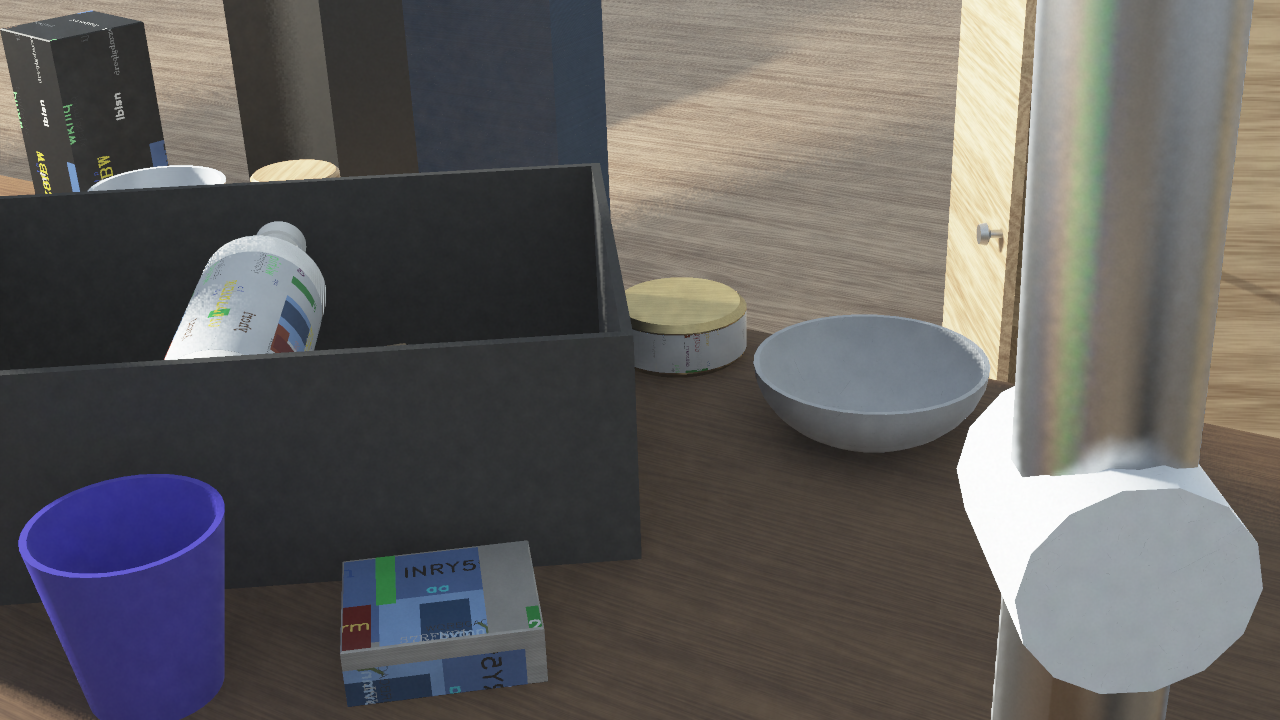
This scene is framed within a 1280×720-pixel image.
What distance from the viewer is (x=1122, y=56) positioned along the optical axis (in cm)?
37.1

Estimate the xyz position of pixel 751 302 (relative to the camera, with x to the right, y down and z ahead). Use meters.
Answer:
(0.208, -0.107, 2.773)

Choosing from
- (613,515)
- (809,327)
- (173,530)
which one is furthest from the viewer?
(809,327)

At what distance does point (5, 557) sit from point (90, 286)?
25.8 centimetres

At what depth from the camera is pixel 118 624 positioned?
1.930 feet

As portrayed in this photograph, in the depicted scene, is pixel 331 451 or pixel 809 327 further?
pixel 809 327

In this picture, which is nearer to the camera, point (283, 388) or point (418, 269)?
point (283, 388)

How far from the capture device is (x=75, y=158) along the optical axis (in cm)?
102.1

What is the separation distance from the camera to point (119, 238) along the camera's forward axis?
899mm

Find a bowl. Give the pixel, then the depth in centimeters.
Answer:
(871, 380), 87.6 centimeters

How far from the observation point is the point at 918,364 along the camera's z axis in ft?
2.857

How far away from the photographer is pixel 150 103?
1.053 m

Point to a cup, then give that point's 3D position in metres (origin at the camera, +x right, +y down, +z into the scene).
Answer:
(141,613), at (-0.198, 0.101, 0.589)

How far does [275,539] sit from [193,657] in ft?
0.319

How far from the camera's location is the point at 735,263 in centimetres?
295.5

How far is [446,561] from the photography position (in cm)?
67.6

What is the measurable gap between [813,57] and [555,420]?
3.915 metres

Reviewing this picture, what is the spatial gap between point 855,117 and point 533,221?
305.8cm

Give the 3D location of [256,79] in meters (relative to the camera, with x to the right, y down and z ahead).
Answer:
(-0.827, -0.605, 3.199)
